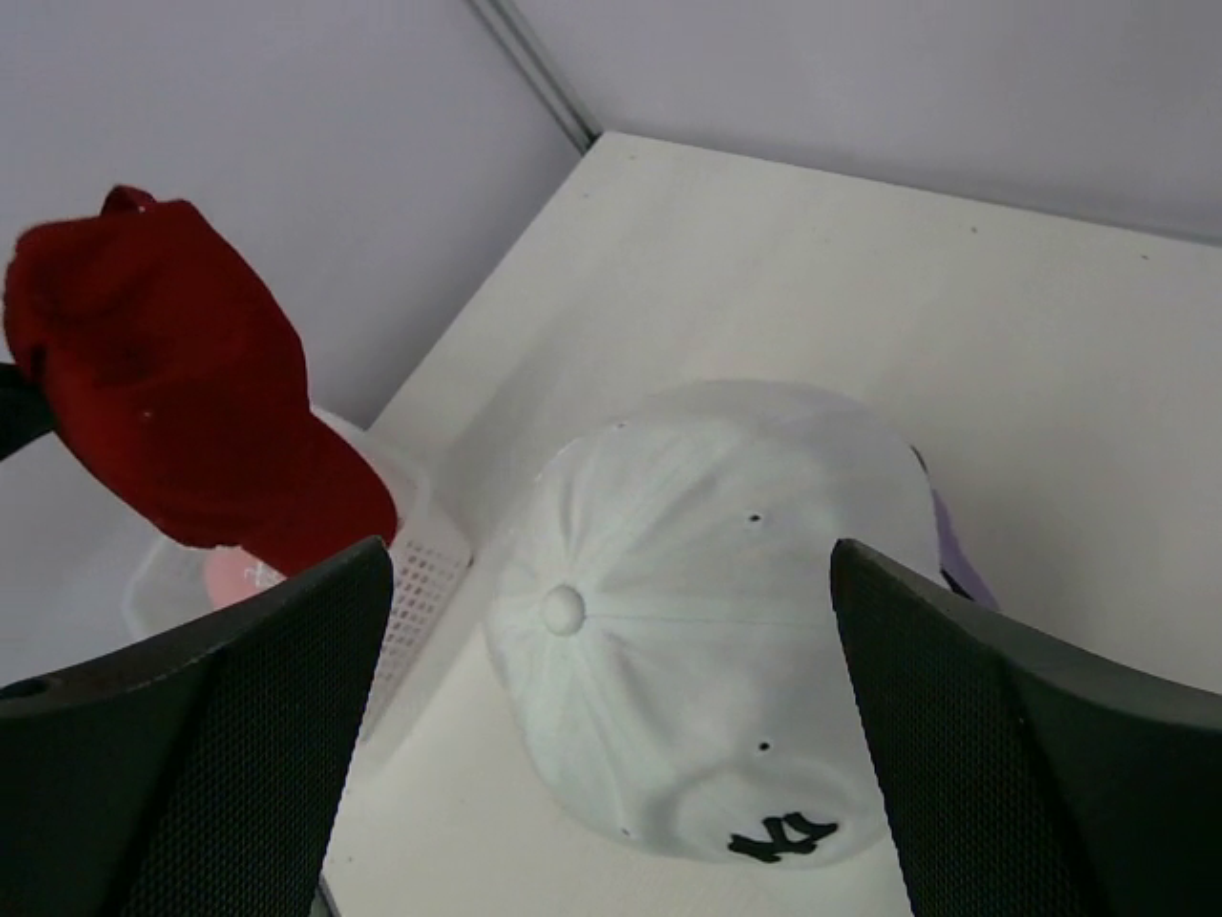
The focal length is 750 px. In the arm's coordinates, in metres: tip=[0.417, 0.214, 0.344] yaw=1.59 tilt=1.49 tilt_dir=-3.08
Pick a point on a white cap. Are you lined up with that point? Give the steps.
White cap: pixel (716, 612)
Where the gripper would land if it went straight down: (797, 692)
Error right in the image ~ -0.017 m
Error up in the image ~ 0.022 m
Image right, in the arm's axes = (cos(yaw), sin(yaw)) = (cos(1.59), sin(1.59)) = (-0.019, 1.000)
Image up, in the arm's axes = (-sin(yaw), cos(yaw)) = (-1.000, -0.019)
Move = error right * image right + error up * image up = -0.017 * (-0.019, 1.000) + 0.022 * (-1.000, -0.019) = (-0.022, -0.017) m
New position = tip + move = (0.417, 0.214) + (-0.022, -0.017) = (0.395, 0.197) m
Length of the move = sqrt((-0.022)**2 + (-0.017)**2) = 0.028 m
Lined up (within 0.02 m)? 0.028 >= 0.02, so no
